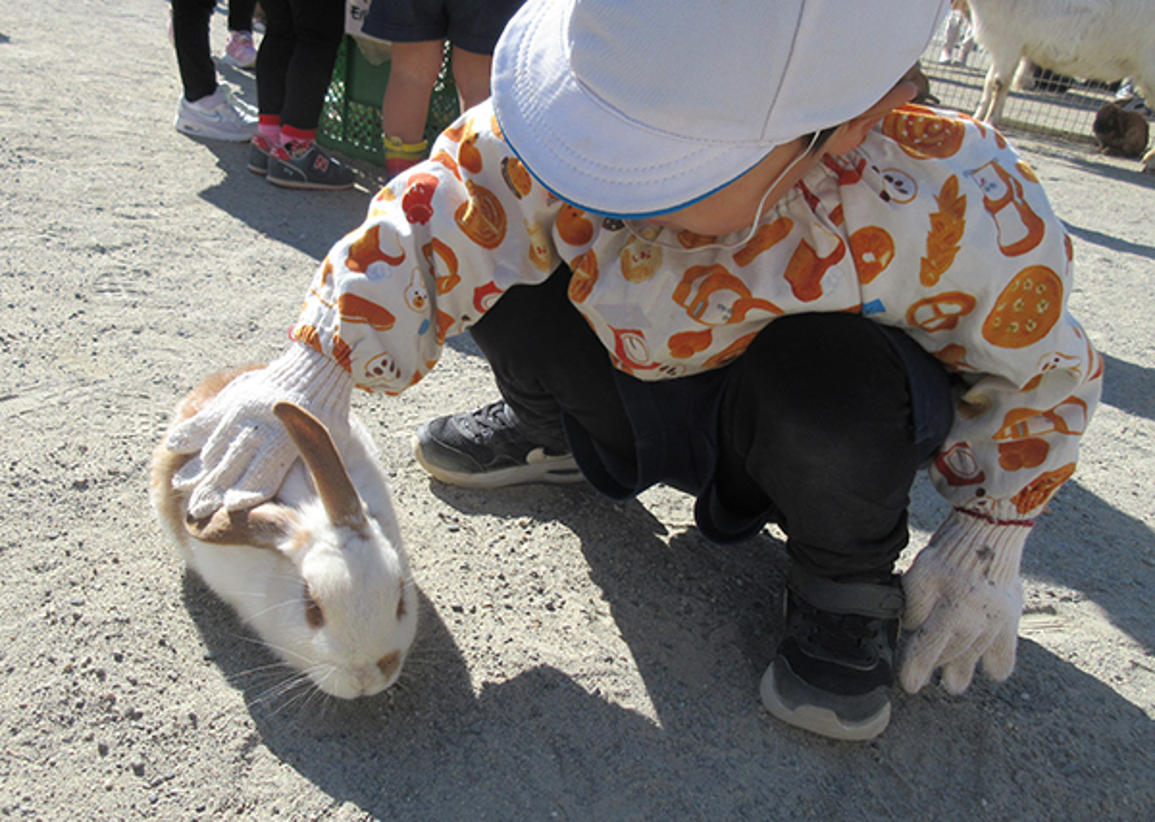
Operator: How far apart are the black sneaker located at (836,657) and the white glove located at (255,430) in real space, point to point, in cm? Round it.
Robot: 47 cm
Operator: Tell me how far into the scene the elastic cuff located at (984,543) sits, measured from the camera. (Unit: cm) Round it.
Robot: 92 cm
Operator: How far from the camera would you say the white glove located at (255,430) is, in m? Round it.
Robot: 0.90 m
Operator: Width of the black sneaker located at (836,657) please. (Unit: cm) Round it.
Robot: 9 cm
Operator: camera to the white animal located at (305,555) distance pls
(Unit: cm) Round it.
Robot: 87 cm
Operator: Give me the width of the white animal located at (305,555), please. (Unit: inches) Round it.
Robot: 5 in
